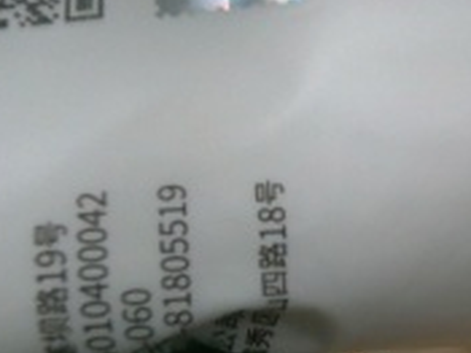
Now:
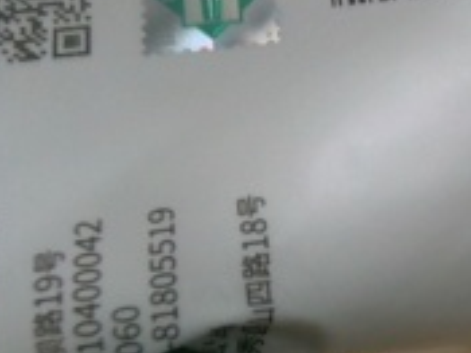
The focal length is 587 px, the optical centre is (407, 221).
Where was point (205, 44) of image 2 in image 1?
moved
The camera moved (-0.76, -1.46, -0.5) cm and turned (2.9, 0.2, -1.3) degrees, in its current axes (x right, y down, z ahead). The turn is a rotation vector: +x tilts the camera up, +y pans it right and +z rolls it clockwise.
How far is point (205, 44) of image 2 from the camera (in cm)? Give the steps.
Same point in image 1: it moved, so can't triangulate
Depth by eye ≈ 6.6 cm
